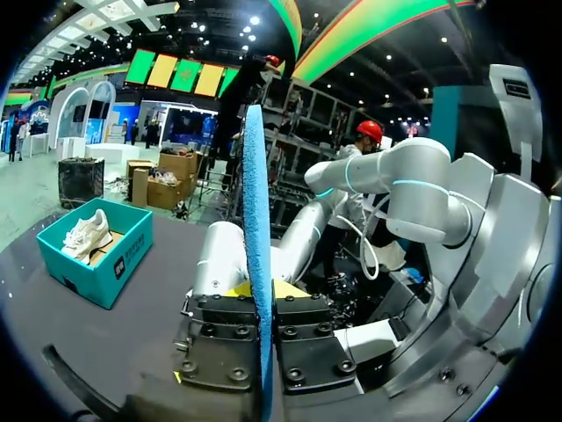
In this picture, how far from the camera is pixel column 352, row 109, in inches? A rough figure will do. Roughly 80 in.
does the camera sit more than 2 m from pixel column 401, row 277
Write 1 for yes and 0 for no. 0
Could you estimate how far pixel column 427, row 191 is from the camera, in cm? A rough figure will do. The depth is 22 cm.
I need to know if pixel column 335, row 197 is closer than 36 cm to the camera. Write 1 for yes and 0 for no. 0
